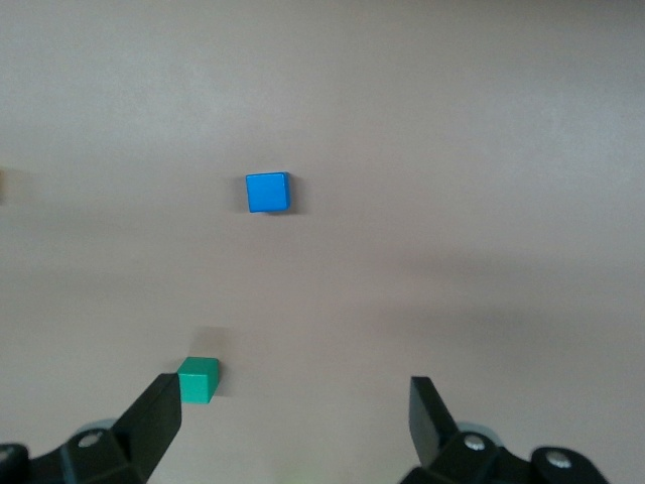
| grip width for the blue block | 5 cm |
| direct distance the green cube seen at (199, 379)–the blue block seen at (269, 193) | 29 cm |
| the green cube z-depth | 57 cm |
